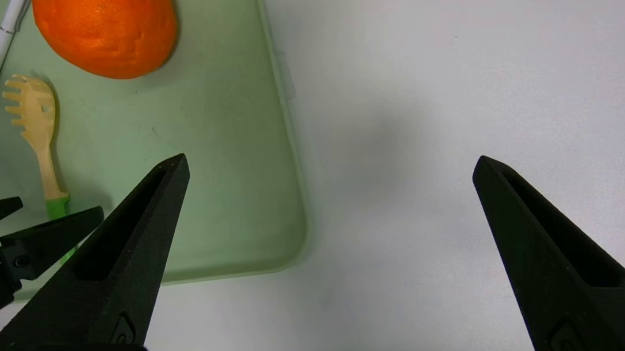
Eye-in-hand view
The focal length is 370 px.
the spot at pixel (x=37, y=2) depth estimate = 20.3 centimetres.
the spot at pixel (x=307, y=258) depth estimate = 25.6 centimetres.
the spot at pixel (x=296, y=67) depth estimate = 24.5 centimetres.
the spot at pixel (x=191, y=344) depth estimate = 28.9 centimetres.
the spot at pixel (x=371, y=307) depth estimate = 24.7 centimetres.
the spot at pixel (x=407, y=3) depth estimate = 22.4 centimetres.
